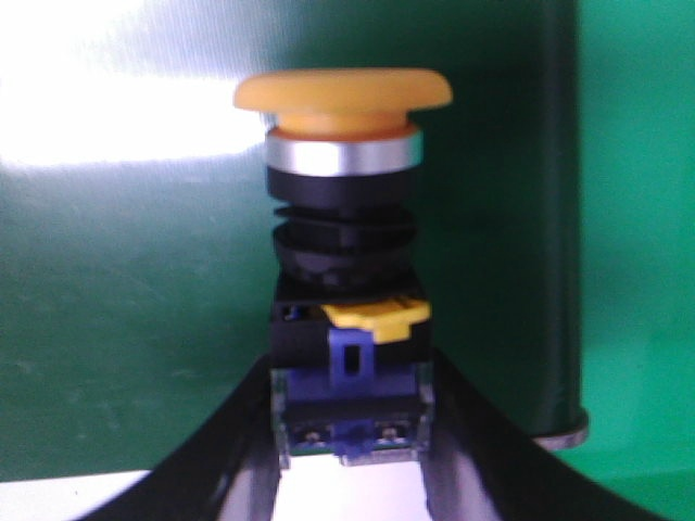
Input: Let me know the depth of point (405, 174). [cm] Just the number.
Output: 9.3
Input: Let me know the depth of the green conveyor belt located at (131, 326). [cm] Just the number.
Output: 14.0
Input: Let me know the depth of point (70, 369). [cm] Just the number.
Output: 14.3
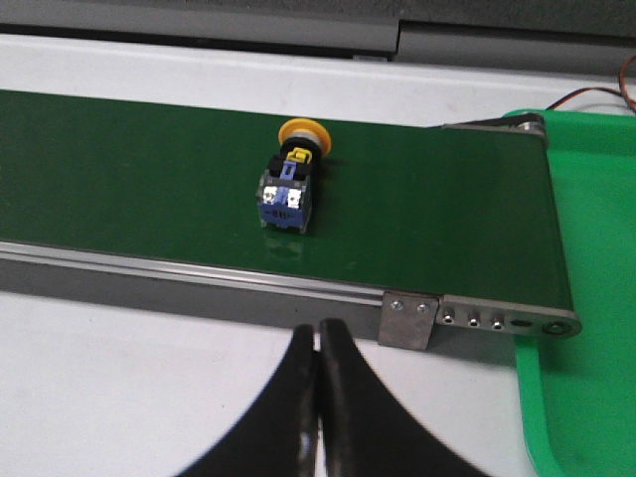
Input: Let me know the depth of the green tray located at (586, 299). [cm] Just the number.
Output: 33.4
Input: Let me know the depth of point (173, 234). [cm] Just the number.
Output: 30.3
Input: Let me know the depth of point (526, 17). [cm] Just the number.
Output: 43.0
